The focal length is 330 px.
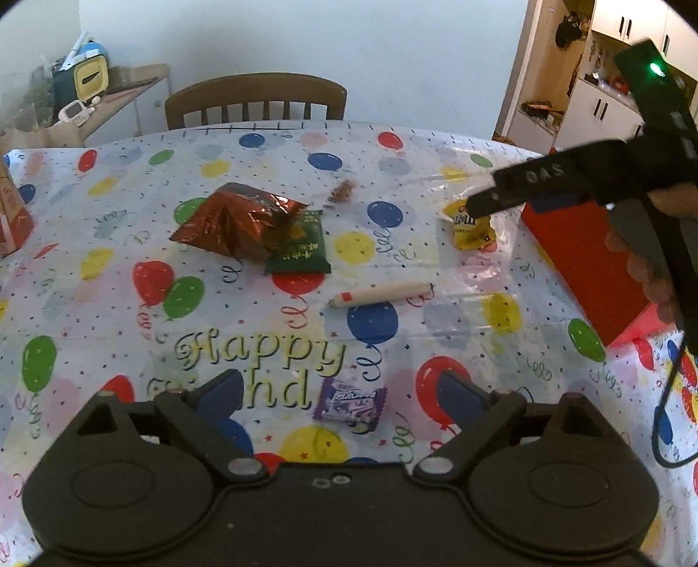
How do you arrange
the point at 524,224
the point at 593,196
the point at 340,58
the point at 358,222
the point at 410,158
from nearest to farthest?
the point at 593,196 < the point at 358,222 < the point at 524,224 < the point at 410,158 < the point at 340,58

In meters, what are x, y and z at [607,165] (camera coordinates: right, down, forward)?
(0.138, -0.069, 0.118)

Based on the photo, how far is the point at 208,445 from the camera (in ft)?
0.21

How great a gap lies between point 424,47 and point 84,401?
1245 millimetres

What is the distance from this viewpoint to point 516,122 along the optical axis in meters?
2.32

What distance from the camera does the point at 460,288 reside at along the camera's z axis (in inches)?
10.38

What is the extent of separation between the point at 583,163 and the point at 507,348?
0.493 feet

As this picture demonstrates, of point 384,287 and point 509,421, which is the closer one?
point 509,421

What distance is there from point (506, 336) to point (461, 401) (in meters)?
0.15

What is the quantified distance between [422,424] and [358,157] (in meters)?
0.34

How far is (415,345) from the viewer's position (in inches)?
8.80

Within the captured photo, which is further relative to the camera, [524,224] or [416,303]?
[524,224]

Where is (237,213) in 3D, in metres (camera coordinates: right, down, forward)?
(-0.078, -0.062, 0.227)

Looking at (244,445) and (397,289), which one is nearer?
(244,445)

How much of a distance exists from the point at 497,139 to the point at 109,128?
114.63 inches

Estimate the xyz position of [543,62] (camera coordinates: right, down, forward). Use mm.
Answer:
(1740, -2040, 1849)

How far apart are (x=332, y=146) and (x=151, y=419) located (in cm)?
42.0

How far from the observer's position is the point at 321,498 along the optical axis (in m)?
0.05

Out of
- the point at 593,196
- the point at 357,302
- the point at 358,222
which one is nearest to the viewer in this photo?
the point at 593,196

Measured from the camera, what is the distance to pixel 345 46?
2.742ft

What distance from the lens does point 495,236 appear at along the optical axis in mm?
318

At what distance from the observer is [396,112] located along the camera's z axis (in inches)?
41.35

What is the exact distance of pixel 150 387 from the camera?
0.18m
